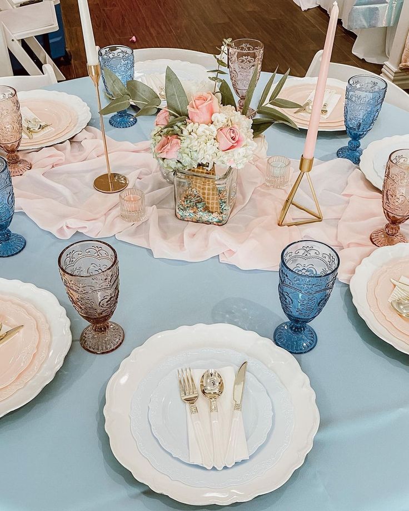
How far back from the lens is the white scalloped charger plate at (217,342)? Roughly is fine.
Around 1.3 meters.
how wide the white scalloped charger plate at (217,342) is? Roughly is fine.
Around 0.3 meters.
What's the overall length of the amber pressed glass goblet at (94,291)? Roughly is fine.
Around 0.2 meters.
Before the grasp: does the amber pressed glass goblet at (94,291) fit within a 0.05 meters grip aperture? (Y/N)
N.
